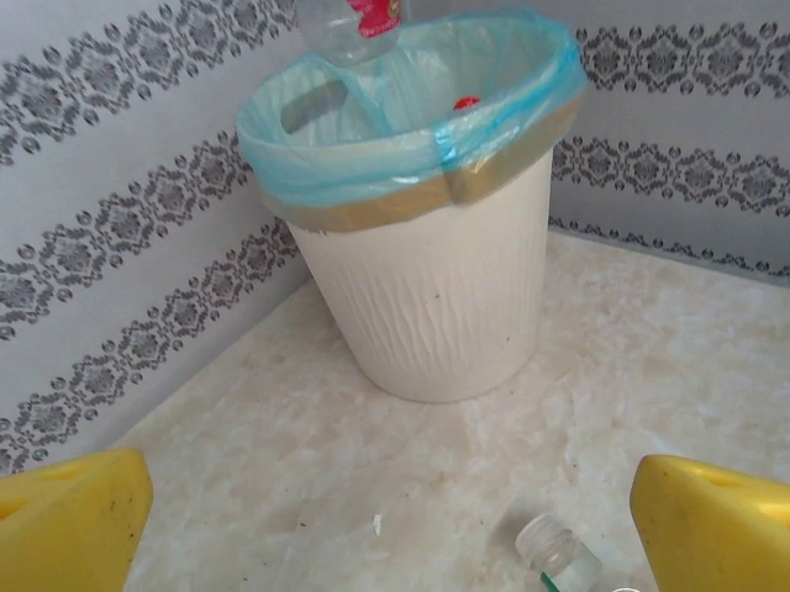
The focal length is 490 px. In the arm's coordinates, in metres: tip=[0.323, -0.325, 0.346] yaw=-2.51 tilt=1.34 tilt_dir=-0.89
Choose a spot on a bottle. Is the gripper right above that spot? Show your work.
Bottle: at (549, 548)
Going straight down, the gripper lands: below the image
Error right in the image ≈ 0.059 m
Error up in the image ≈ 0.101 m
Image right, in the arm's axes = (cos(yaw), sin(yaw)) = (cos(-2.51), sin(-2.51)) = (-0.807, -0.590)
Image up, in the arm's axes = (-sin(yaw), cos(yaw)) = (0.590, -0.807)
Move = error right * image right + error up * image up = 0.059 * (-0.807, -0.590) + 0.101 * (0.590, -0.807) = (0.012, -0.116) m
Goal = tip + move = (0.323, -0.325) + (0.012, -0.116) = (0.335, -0.441) m
Length of the move = sqrt(0.012^2 + (-0.116)^2) = 0.117 m
Lined up (within 0.02 m)? 0.117 >= 0.02, so no
